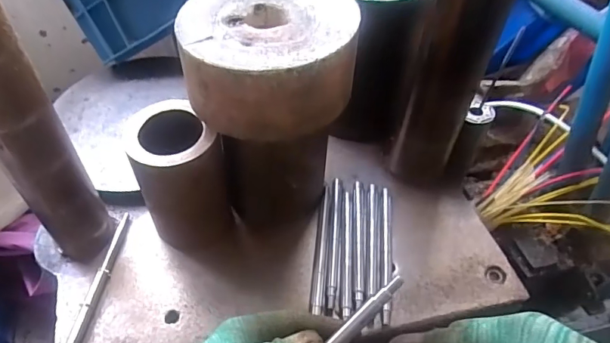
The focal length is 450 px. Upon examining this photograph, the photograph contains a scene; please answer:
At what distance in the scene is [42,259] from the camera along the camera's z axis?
0.457m

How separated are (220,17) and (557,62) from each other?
1.674 ft

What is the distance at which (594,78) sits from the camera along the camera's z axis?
20.75 inches

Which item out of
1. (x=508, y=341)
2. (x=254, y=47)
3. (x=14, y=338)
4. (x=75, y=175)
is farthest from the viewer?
(x=14, y=338)

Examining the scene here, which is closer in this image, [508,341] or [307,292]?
[508,341]

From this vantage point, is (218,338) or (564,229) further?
(564,229)

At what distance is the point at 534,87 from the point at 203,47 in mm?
519

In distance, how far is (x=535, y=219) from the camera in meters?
0.620

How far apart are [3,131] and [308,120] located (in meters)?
0.242

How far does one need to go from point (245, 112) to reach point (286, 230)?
0.184 meters

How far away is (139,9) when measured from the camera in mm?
607

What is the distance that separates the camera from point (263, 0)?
1.291 ft

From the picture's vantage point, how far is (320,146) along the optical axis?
48.0cm

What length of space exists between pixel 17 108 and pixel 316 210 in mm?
313

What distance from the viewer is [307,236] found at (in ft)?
1.614

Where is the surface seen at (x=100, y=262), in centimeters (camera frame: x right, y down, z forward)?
(-21.9, 9.7, 44.9)

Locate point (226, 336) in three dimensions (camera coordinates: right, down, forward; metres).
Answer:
(-0.056, 0.117, 0.304)

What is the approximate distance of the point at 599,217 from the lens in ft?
1.856

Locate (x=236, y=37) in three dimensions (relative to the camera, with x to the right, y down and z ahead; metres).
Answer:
(-0.055, -0.103, 0.354)

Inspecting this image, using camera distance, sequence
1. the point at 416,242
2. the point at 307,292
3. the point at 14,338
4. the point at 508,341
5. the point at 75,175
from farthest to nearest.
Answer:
the point at 14,338 → the point at 416,242 → the point at 307,292 → the point at 75,175 → the point at 508,341

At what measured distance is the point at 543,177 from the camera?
23.99 inches

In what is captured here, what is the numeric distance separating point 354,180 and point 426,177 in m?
0.083

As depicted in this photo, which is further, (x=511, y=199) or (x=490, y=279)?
(x=511, y=199)
